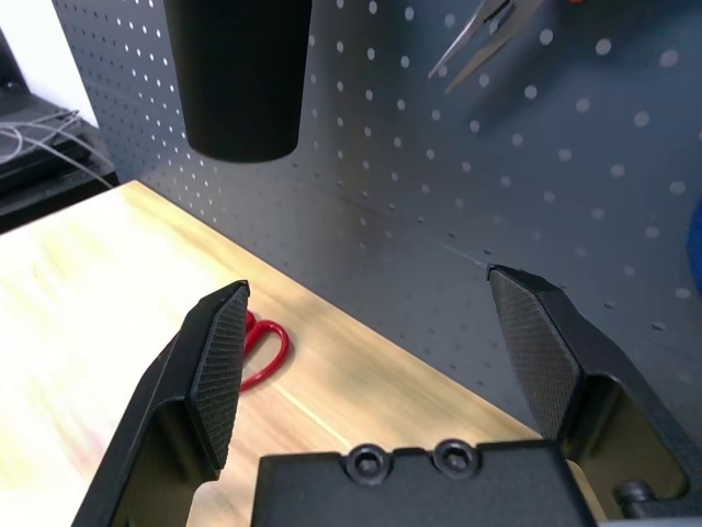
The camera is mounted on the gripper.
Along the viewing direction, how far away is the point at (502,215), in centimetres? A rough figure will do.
27 centimetres
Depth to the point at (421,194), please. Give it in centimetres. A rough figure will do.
30 centimetres
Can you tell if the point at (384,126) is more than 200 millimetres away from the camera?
Yep
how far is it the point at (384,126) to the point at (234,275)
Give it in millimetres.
246 millimetres
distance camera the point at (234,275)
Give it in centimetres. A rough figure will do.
46 centimetres
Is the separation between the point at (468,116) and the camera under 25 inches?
Yep
